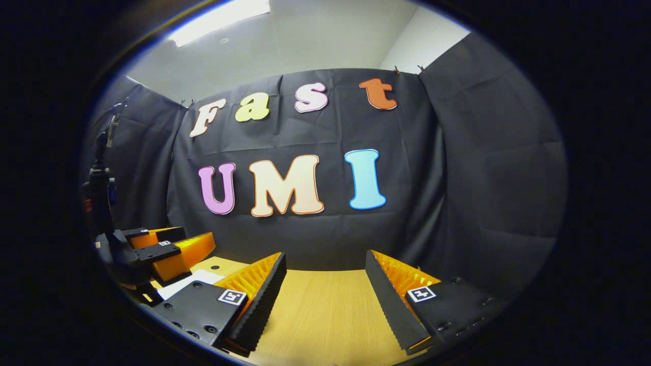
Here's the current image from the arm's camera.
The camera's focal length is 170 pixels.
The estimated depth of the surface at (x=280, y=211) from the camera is 0.75 metres.
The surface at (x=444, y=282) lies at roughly 0.06 metres from the camera.
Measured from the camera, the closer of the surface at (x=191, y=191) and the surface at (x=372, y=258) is the surface at (x=372, y=258).
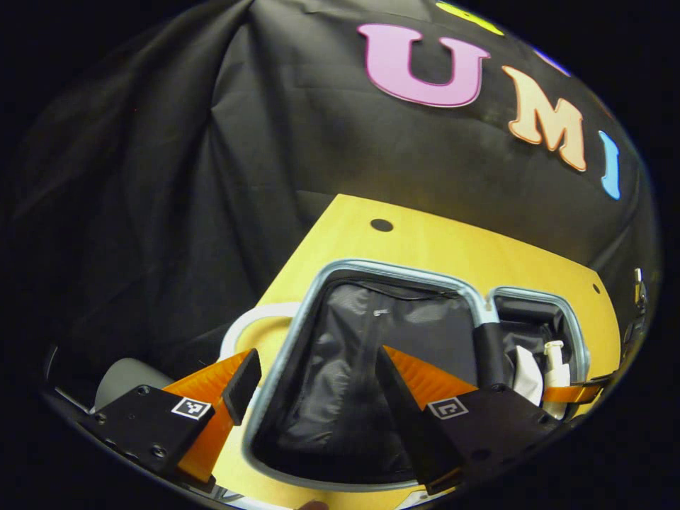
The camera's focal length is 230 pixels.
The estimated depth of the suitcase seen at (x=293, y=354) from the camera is 0.19 metres.
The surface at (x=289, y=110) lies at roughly 0.48 metres from the camera.
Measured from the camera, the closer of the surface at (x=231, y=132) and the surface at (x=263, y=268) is the surface at (x=231, y=132).
